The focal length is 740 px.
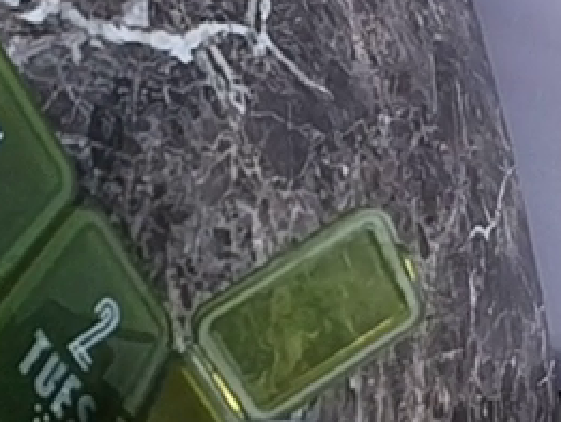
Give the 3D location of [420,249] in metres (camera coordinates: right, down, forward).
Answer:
(0.060, 0.016, 0.309)

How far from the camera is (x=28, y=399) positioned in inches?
3.33

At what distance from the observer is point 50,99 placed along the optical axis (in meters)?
0.134

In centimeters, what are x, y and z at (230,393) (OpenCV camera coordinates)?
(-0.9, 3.2, 12.7)

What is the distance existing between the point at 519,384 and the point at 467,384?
0.123 metres

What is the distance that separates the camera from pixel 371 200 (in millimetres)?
269

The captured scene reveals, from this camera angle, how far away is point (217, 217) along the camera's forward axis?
0.580 feet

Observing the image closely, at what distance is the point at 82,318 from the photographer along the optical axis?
97 millimetres

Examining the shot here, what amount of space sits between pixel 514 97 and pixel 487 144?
6.73 inches

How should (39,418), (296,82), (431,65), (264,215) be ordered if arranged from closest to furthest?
(39,418)
(264,215)
(296,82)
(431,65)

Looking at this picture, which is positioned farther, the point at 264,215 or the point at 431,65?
the point at 431,65

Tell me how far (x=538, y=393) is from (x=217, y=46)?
416 millimetres

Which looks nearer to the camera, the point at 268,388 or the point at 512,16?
the point at 268,388

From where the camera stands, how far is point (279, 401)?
5.22 inches

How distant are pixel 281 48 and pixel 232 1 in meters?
0.027

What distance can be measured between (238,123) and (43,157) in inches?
4.03

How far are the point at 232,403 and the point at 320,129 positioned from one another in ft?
0.429

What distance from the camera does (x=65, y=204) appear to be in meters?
0.100

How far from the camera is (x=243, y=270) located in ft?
0.598

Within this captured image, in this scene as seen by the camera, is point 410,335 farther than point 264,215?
Yes

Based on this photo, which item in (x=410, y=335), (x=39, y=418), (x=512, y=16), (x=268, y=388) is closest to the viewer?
(x=39, y=418)

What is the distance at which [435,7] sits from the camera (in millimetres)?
434

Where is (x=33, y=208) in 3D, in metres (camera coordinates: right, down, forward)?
(-0.032, -0.001, 0.093)
